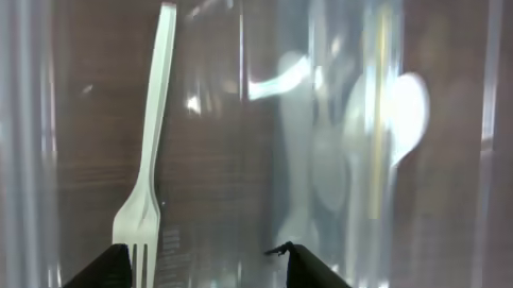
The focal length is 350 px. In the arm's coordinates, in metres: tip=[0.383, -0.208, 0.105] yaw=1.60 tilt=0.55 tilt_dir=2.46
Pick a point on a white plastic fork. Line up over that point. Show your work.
White plastic fork: pixel (138, 216)
Spot straight below the gripper: (136, 185)
Error right in the image ≈ 0.001 m
Error up in the image ≈ -0.019 m
Image right, in the arm's axes = (cos(yaw), sin(yaw)) = (cos(1.60), sin(1.60)) = (-0.029, 1.000)
Image up, in the arm's axes = (-sin(yaw), cos(yaw)) = (-1.000, -0.029)
Move = error right × image right + error up × image up = 0.001 × (-0.029, 1.000) + (-0.019) × (-1.000, -0.029) = (0.019, 0.002) m
New position = tip + move = (0.383, -0.208) + (0.019, 0.002) = (0.402, -0.206) m
Length of the move = √(0.019² + 0.002²) = 0.019 m
Lined up already (within 0.02 m)? 0.019 < 0.02, so yes
